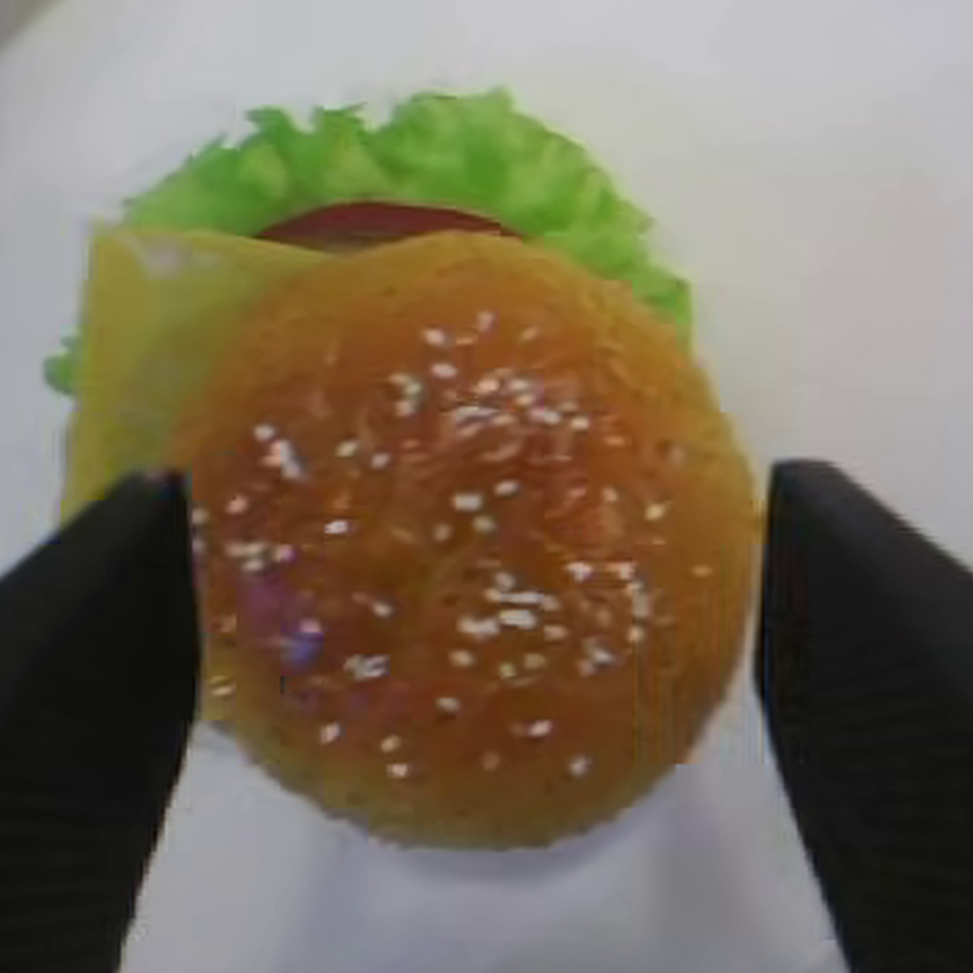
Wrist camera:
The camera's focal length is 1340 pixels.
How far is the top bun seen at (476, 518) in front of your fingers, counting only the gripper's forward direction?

About 53mm.

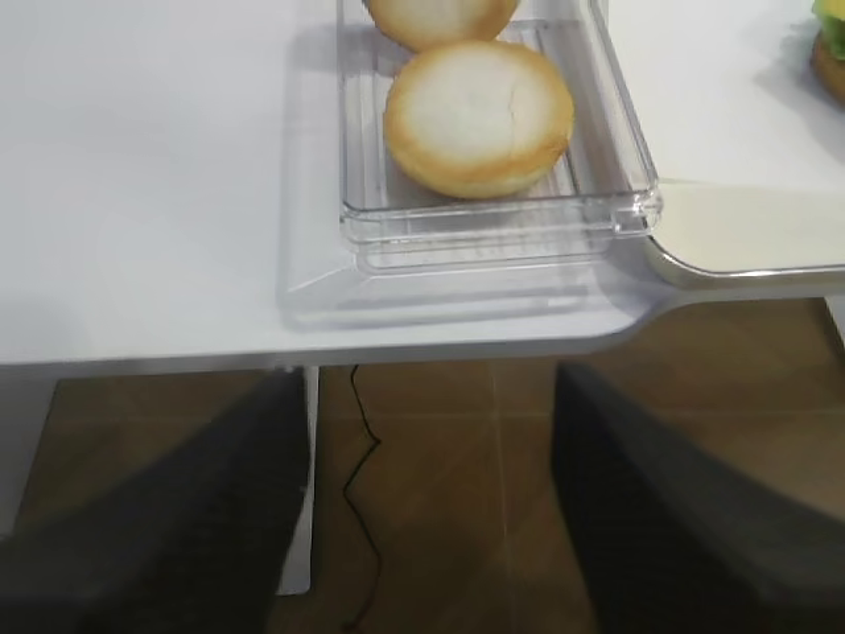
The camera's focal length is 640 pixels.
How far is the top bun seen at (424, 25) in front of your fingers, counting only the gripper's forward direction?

About 287mm.

